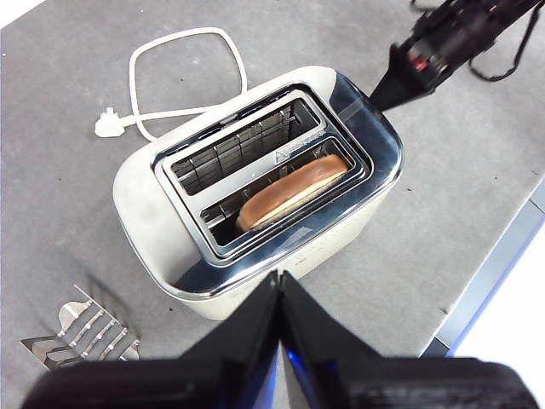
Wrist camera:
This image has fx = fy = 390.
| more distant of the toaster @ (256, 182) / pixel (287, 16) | Pixel (287, 16). |
